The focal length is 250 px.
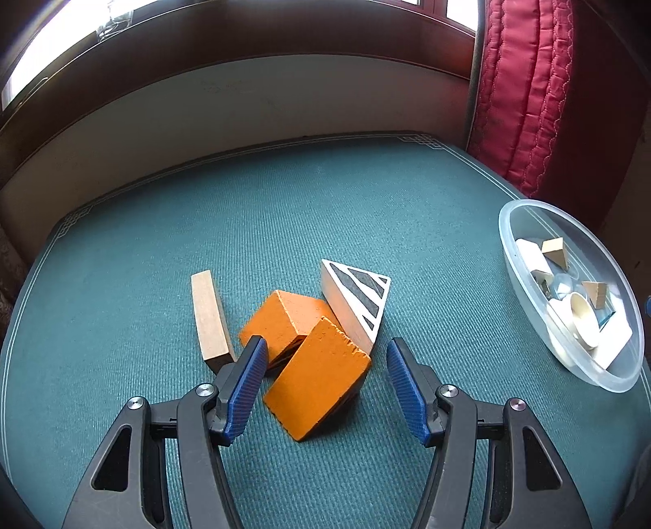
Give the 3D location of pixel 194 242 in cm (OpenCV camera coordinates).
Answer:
(-11.6, -2.9, 20.0)

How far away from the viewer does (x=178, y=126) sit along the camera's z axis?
0.284 metres

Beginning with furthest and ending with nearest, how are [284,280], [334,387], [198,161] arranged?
[198,161]
[284,280]
[334,387]

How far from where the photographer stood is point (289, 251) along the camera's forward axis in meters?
0.192

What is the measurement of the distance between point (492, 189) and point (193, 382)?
15.76 inches

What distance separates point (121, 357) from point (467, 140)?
1.827ft

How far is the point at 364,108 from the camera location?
0.366 m

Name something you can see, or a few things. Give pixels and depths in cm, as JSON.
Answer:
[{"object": "tabletop", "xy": [325, 212], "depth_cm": 22.6}, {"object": "bowl", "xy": [512, 244], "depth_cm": 15.2}]

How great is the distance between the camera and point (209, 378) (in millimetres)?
123

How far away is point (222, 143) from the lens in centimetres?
33.7

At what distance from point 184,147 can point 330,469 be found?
433 millimetres

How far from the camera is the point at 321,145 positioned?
34.8cm

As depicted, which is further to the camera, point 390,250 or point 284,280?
point 390,250

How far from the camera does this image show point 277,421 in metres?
0.110

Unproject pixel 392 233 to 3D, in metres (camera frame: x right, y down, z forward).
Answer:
(0.057, -0.036, 0.208)

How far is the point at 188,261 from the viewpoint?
7.25 inches

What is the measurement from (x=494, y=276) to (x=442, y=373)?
105mm

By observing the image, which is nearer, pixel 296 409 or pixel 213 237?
pixel 296 409
